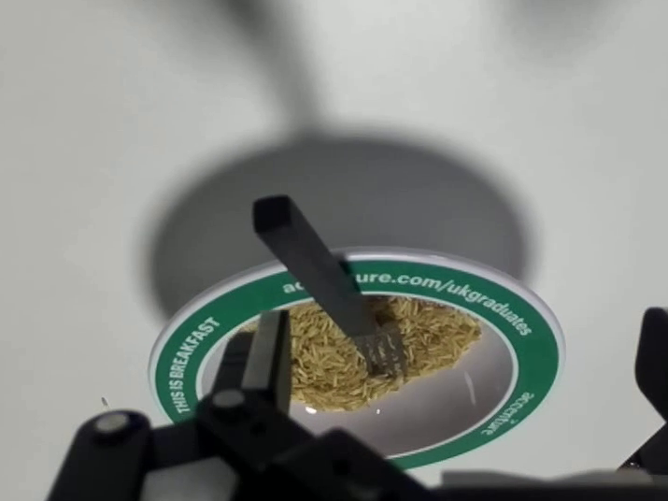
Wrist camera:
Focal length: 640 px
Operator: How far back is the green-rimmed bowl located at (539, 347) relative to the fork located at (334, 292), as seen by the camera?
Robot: 5.8 centimetres
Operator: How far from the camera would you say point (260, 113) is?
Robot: 21.8 centimetres
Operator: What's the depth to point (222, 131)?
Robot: 22.2 centimetres
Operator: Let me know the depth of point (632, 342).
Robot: 32.8 centimetres
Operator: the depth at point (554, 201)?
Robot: 25.3 centimetres
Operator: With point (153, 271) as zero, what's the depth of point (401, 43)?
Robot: -7.2 centimetres
